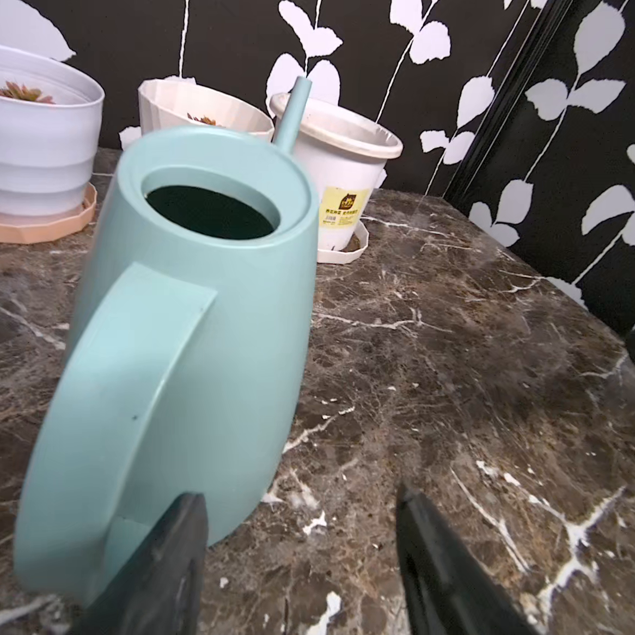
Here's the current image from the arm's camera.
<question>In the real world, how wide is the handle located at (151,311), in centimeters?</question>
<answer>2.4 cm</answer>
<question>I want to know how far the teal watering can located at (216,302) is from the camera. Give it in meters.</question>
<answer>0.124 m</answer>
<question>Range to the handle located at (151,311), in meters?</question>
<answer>0.109 m</answer>
